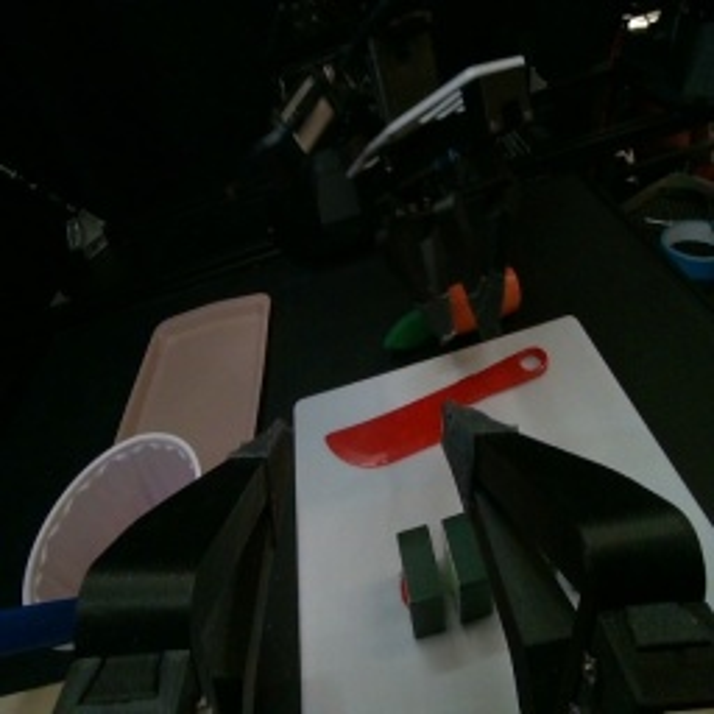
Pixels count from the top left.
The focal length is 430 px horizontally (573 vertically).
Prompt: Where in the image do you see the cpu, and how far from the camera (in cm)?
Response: I can't see the cpu here.

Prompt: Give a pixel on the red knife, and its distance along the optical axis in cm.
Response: (419, 419), 33.7 cm

